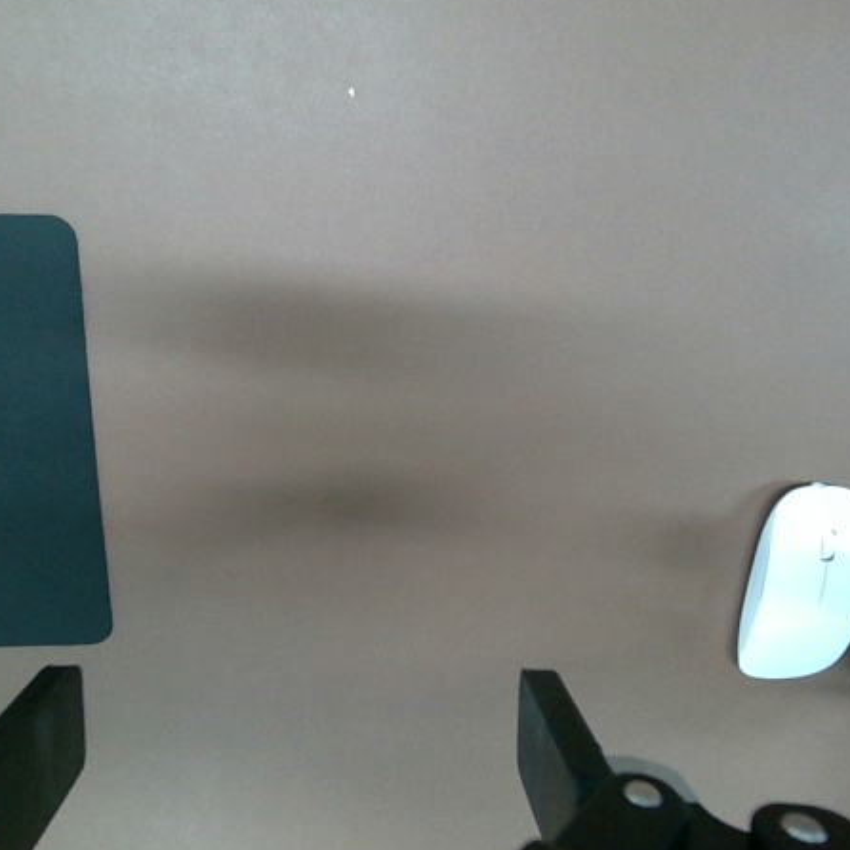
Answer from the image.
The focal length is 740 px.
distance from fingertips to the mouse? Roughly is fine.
The gap is 0.31 m.
